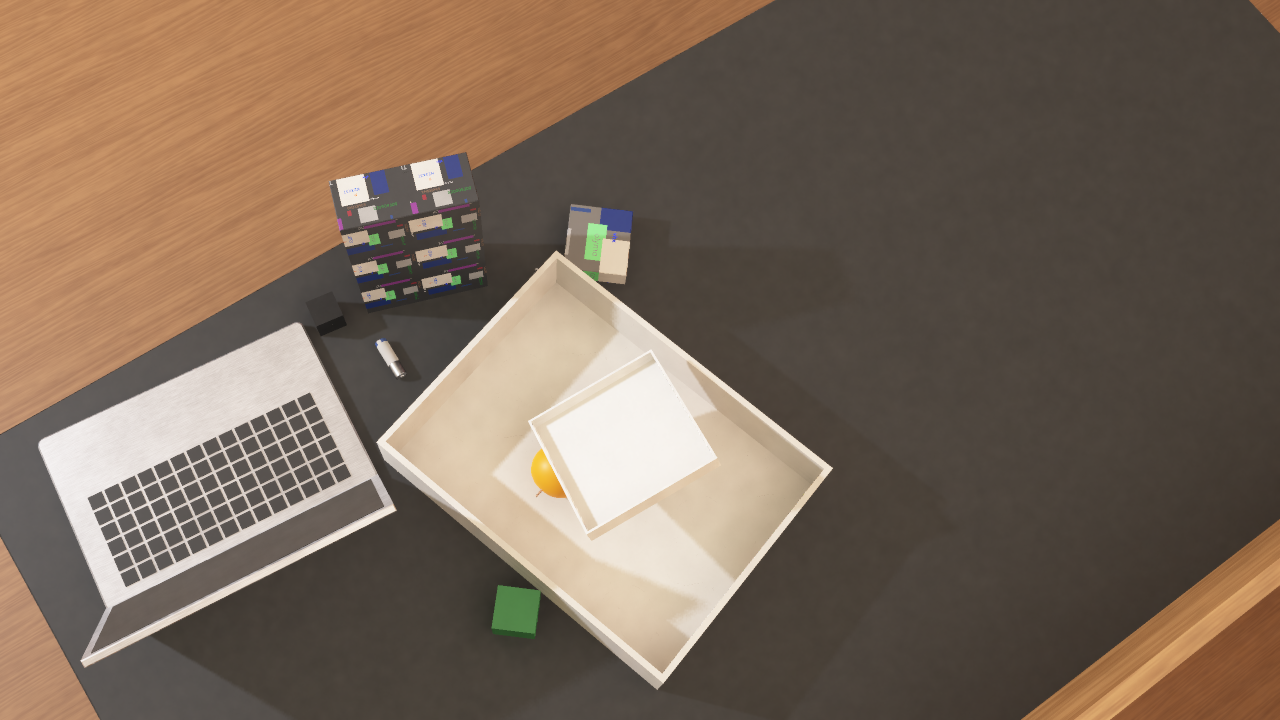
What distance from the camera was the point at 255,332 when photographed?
1.51 m

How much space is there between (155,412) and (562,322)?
1.550ft

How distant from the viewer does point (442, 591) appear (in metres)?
1.43

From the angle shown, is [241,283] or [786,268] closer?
[786,268]

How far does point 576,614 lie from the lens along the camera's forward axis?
1382mm

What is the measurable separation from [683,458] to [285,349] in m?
0.48

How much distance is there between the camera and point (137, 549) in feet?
4.61

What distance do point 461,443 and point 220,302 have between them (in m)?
0.93

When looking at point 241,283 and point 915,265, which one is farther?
point 241,283

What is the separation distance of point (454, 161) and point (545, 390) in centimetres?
30.4

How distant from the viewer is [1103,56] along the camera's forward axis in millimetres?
1723

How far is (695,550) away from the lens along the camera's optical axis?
1.46 m

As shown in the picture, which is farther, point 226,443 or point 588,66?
point 588,66

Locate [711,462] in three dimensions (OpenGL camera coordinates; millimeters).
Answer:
(75, -107, -1349)

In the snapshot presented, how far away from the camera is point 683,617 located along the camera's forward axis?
1435 millimetres

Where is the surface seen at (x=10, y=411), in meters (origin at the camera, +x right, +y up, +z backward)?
(-1.043, -0.085, -2.143)

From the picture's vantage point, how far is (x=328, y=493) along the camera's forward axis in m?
1.44
